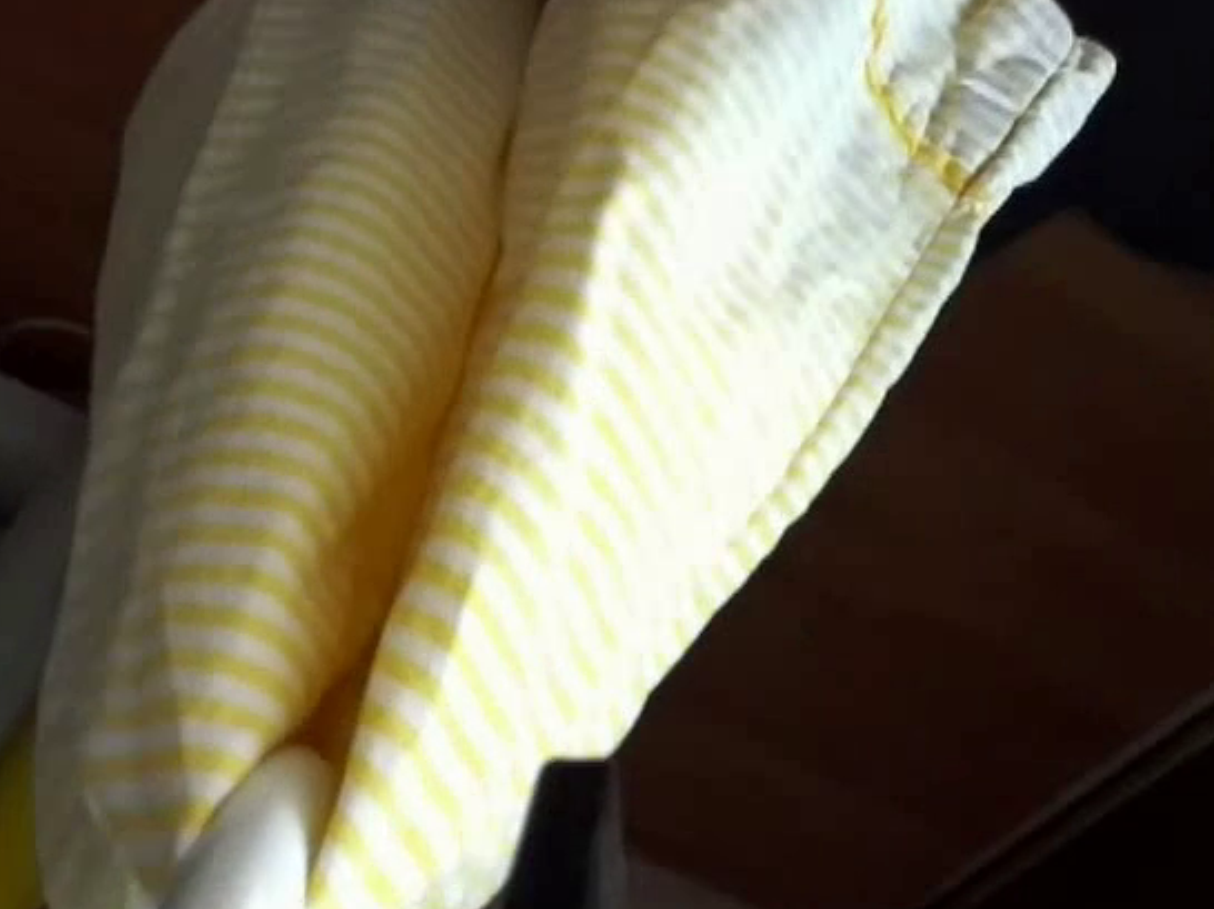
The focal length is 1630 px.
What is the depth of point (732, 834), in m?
1.915
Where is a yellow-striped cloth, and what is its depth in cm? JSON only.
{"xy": [554, 263], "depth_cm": 28.5}
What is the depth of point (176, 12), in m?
1.266
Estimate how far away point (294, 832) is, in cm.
23.2
